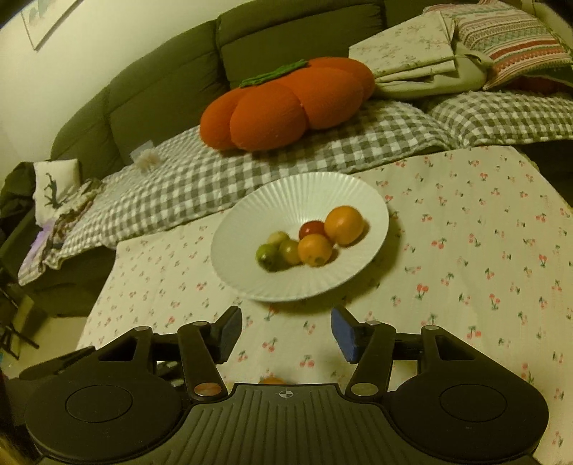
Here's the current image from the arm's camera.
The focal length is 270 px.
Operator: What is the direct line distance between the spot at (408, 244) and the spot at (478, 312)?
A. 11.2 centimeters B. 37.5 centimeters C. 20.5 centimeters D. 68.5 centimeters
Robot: A
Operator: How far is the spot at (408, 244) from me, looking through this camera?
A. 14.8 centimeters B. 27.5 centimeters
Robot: B
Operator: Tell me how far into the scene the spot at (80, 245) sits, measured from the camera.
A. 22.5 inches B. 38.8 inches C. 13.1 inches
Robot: A
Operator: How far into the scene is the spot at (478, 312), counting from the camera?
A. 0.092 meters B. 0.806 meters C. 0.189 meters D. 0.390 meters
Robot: C
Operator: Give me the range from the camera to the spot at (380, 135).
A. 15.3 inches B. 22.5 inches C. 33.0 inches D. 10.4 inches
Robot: A
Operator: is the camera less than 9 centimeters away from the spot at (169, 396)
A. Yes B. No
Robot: A
